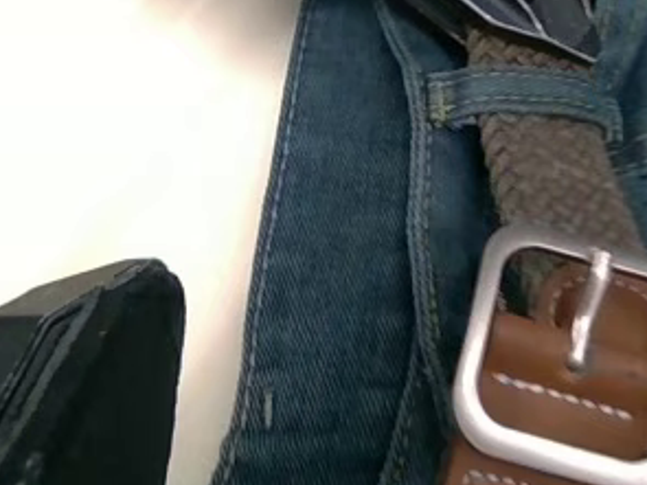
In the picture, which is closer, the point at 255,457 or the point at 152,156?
the point at 255,457

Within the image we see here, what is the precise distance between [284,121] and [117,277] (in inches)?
5.46

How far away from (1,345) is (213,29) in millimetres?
205

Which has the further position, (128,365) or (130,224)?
(130,224)

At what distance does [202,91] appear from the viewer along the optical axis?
255mm

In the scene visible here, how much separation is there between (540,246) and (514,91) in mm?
49

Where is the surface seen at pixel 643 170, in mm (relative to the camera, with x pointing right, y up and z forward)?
(78, 18, 203)

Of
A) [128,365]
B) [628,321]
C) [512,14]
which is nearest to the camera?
[128,365]

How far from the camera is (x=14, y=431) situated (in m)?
0.07

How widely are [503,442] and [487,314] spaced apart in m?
0.02

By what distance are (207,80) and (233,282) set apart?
69mm

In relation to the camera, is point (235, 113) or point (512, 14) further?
point (235, 113)

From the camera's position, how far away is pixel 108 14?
0.28 metres

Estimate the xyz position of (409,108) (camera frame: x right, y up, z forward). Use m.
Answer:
(0.021, 0.033, 0.212)

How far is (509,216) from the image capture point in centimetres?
17.2

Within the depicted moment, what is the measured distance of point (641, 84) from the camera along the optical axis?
0.701 feet

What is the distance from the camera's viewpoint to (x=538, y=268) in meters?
0.15

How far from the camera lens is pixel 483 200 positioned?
0.617ft

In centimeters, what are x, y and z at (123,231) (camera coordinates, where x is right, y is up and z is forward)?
(-5.3, 0.3, 23.8)

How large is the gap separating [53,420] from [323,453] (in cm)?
11.7

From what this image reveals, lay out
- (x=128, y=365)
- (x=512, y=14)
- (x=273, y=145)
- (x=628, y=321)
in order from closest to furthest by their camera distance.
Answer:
(x=128, y=365)
(x=628, y=321)
(x=512, y=14)
(x=273, y=145)

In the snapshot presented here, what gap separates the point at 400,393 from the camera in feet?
0.59

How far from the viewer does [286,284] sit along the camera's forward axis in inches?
7.94
